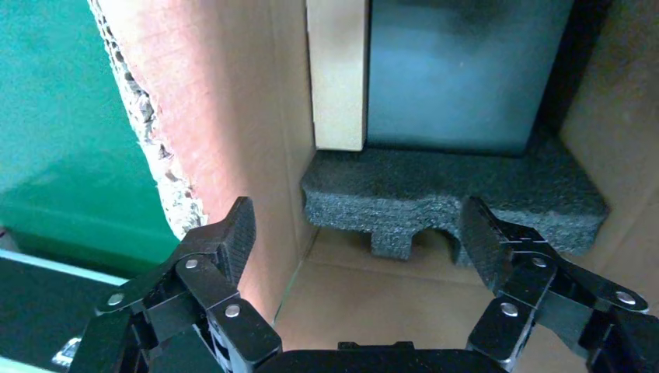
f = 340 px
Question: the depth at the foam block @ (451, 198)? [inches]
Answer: Its depth is about 11.8in.

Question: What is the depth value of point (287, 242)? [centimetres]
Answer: 31.0cm from the camera.

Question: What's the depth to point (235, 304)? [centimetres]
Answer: Close to 9.0cm.

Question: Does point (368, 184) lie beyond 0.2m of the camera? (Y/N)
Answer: Y

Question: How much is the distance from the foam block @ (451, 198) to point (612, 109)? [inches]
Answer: About 5.7in.

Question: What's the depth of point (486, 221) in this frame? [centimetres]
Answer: 13.5cm or so.

